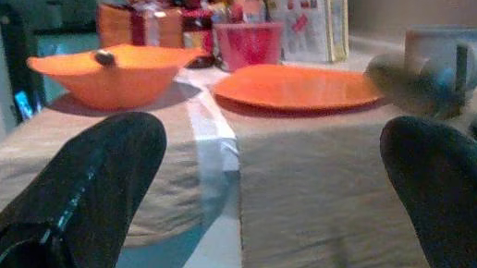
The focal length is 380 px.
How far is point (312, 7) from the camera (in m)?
0.672
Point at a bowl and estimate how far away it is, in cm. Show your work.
Position in the image: (248, 42)
Endpoints: (219, 47), (280, 45)
Apparent size = √((280 − 219)² + (47 − 45)²) = 61 px
True size ≈ 10.2 cm
Depth = focal length × true size ÷ apparent size = 380 × 10.2 ÷ 61 = 63.5 cm
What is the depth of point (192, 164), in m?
0.334
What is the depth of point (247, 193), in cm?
35.7
